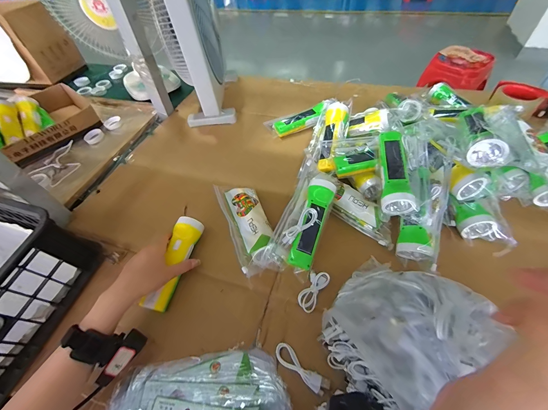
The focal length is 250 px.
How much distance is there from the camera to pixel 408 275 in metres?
0.334

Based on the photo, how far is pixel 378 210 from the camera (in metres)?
0.456

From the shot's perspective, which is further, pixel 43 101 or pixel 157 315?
pixel 43 101

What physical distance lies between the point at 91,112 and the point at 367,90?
2.803 ft

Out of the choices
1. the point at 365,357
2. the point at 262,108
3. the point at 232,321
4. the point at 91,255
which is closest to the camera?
the point at 365,357

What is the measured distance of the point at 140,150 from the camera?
702 mm

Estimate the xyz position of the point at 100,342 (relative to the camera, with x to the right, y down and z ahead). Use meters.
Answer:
(-0.231, 0.183, 0.335)

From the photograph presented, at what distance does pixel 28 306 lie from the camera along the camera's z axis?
39.0cm

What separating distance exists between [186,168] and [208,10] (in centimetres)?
40.7

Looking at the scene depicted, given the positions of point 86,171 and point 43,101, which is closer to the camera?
point 86,171

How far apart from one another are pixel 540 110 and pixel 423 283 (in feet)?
2.310

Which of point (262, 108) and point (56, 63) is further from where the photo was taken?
point (56, 63)

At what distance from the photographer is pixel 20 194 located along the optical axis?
476mm

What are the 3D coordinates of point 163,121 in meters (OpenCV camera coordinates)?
(-0.353, -0.269, 0.806)

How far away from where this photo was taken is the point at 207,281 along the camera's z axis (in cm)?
45.6

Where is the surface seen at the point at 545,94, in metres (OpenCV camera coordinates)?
(0.693, -0.281, 0.643)

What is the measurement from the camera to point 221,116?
2.436ft

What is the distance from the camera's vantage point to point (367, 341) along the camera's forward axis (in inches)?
13.32

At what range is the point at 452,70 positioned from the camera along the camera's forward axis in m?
1.431

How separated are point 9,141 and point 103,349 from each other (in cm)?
70.4

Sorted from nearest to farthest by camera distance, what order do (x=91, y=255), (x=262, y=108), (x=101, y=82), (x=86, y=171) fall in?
(x=91, y=255), (x=86, y=171), (x=262, y=108), (x=101, y=82)

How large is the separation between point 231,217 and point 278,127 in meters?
0.311

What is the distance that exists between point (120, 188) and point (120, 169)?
7.8 centimetres
